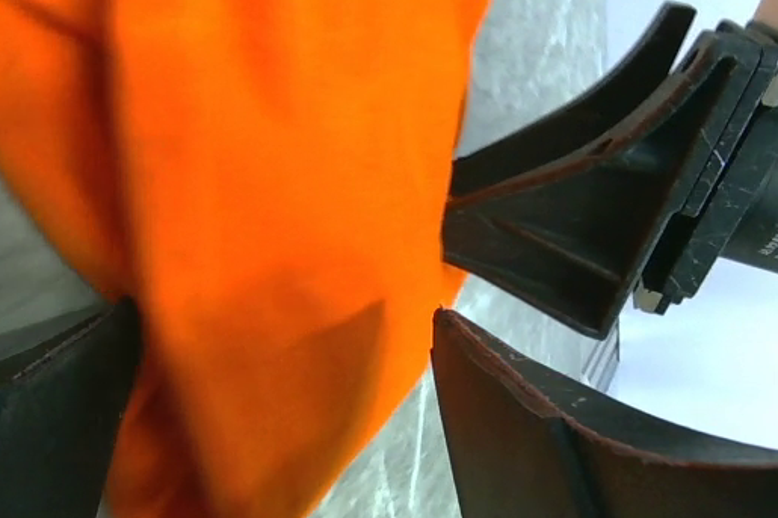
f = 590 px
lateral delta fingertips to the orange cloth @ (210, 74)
Left by 0.5 inches

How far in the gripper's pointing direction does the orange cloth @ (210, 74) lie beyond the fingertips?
0.7 inches

